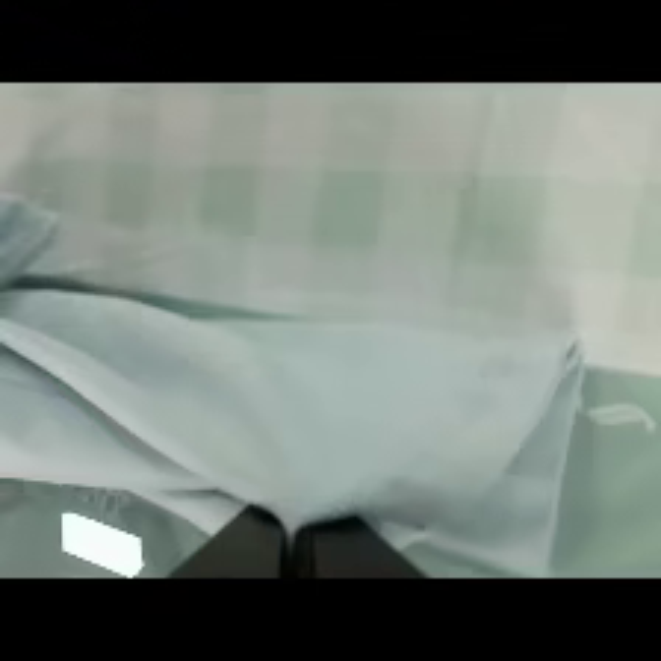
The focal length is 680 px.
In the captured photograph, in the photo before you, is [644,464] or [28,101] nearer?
[644,464]

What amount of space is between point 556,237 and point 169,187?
235mm

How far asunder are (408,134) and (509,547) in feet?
0.70

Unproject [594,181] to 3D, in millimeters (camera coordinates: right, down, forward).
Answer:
(140, -84, 308)

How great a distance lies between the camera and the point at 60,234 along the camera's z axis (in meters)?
0.47

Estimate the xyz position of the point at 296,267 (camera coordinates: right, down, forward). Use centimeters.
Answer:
(0.5, -5.8, 38.8)

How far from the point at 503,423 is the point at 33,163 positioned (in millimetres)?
367

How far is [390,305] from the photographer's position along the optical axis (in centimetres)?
36.2

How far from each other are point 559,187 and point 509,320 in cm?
6.5

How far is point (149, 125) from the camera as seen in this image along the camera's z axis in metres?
0.43

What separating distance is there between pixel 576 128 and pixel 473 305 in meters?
0.09

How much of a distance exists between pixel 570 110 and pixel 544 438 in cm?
15.2

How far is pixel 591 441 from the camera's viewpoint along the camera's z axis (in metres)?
0.32

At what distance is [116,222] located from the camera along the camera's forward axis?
450 mm

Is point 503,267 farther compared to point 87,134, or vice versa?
point 87,134

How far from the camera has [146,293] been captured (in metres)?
0.45

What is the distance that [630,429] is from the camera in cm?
30.7

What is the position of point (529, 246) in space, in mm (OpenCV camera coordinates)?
(116, -58, 324)

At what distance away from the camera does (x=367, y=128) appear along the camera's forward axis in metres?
0.36

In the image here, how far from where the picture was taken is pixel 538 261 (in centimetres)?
32.2
